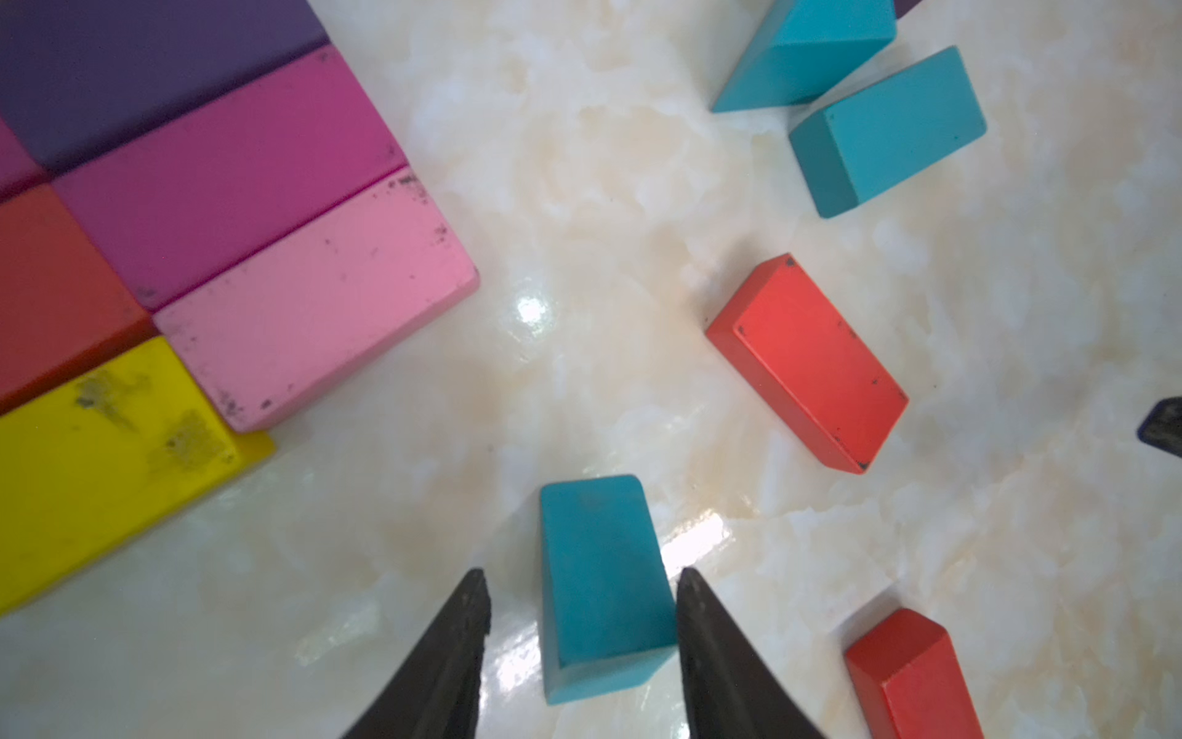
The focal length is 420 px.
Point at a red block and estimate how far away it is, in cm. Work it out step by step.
Pixel: (782, 332)
Edge pixels: (770, 405), (852, 331)
Apparent size = √((852 − 770)² + (405 − 331)²) = 110 px
Real size ≈ 3.1 cm
Distance from the camera = focal length × real size / apparent size = 420 × 3.1 / 110 = 11.8 cm
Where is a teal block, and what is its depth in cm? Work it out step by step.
Pixel: (872, 140)
Edge pixels: (804, 174), (974, 92)
Apparent size = √((974 − 804)² + (174 − 92)²) = 189 px
Real size ≈ 6.2 cm
Distance from the camera = focal length × real size / apparent size = 420 × 6.2 / 189 = 13.8 cm
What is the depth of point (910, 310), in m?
0.148
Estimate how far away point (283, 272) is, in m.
0.088
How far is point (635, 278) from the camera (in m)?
0.123
